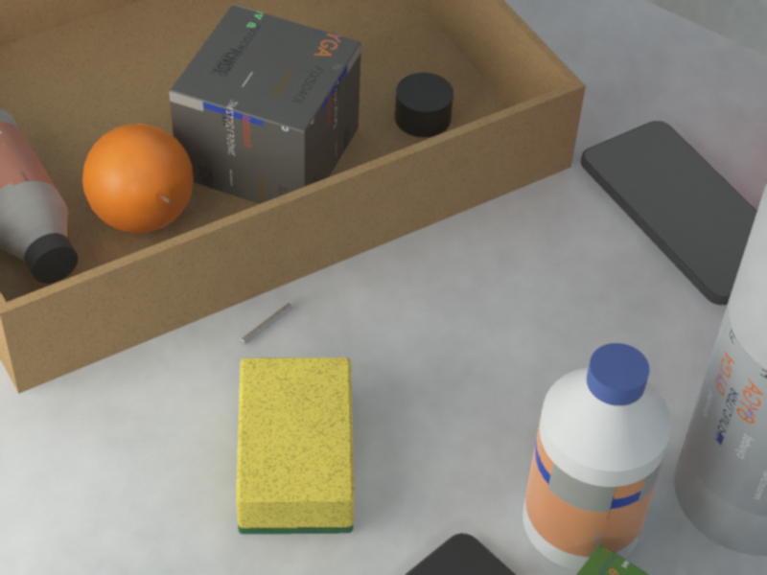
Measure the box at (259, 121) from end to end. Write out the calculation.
True span ≈ 12.0 cm
Edge pixels: (237, 197), (289, 21)
Span in the image = √((289 - 237)² + (197 - 21)²) = 184 px
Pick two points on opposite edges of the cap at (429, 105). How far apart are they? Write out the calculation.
True span ≈ 3.9 cm
Edge pixels: (395, 105), (452, 105)
Span in the image = 452 - 395 = 57 px
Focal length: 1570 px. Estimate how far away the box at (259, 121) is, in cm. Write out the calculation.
Distance from the camera = focal length · true span / span in the image = 1570 · 12.0 / 184 = 102.4 cm
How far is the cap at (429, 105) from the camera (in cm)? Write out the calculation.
Distance from the camera = focal length · true span / span in the image = 1570 · 3.9 / 57 = 107.4 cm
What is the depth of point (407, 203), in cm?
100.5
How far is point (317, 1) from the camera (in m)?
1.174
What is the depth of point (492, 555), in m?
0.866
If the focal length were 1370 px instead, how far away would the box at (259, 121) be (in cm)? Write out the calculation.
Distance from the camera = focal length · true span / span in the image = 1370 · 12.0 / 184 = 89.3 cm
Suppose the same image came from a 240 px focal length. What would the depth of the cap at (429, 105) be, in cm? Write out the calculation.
Distance from the camera = focal length · true span / span in the image = 240 · 3.9 / 57 = 16.4 cm
